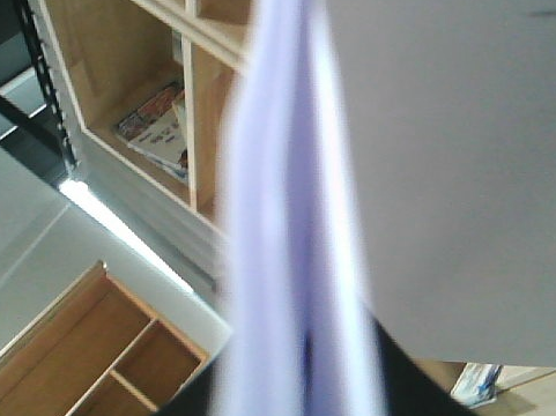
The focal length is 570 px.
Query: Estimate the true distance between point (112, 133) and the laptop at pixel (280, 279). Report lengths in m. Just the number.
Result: no laptop in this image
